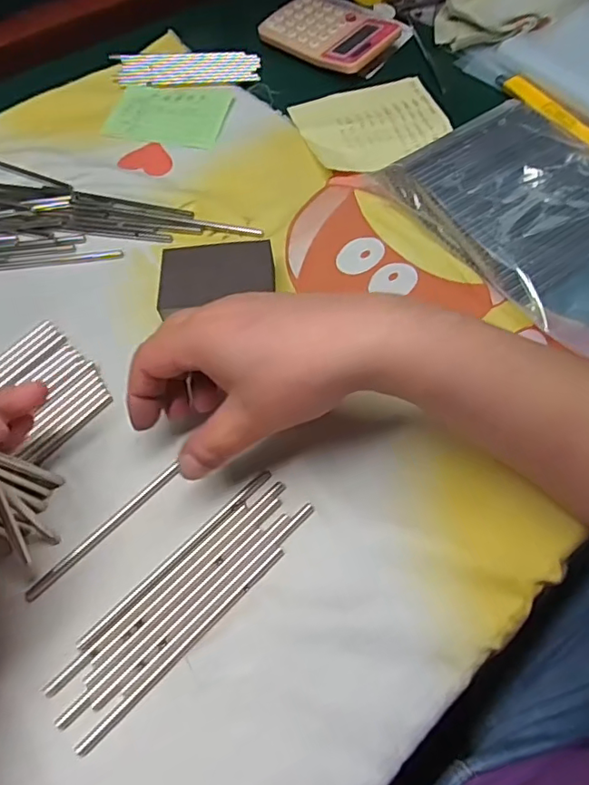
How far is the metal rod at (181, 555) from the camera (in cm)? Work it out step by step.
Edges: (78, 649), (268, 473)
Actual size ≈ 13.4 cm
Size in the image = √((268 - 78)² + (649 - 473)²) = 259 px
Focal length ≈ 540 px
Distance from the camera = focal length · actual size / size in the image = 540 · 13.4 / 259 = 27.9 cm
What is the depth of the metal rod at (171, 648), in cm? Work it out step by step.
Edges: (278, 547), (75, 752)
Actual size ≈ 13.6 cm
Size in the image = √((278 - 75)² + (752 - 547)²) = 289 px
Distance from the camera = focal length · actual size / size in the image = 540 · 13.6 / 289 = 25.4 cm
